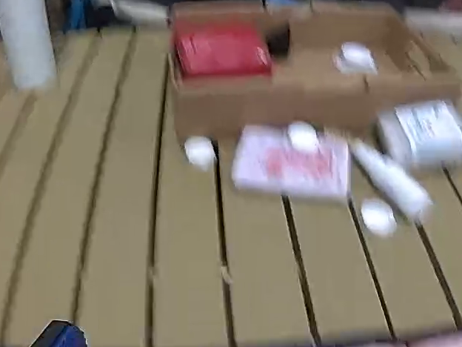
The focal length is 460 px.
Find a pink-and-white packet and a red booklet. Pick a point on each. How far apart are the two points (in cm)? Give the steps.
Pink-and-white packet: at (292, 165), depth ≈ 41.3 cm
Red booklet: at (220, 51), depth ≈ 52.2 cm
Difference across the image ≈ 16.5 cm
Depth difference = 52.2 - 41.3 = 10.9 cm
Total distance = sqrt(difference across the image^2 + depth difference^2) = sqrt(16.5^2 + 10.9^2) = 19.8 cm
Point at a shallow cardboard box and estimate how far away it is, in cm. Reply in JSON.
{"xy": [302, 91], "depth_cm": 43.1}
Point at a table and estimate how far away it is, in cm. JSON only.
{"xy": [104, 196], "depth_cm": 39.4}
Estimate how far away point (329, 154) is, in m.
0.427
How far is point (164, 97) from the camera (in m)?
0.515
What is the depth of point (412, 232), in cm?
39.1
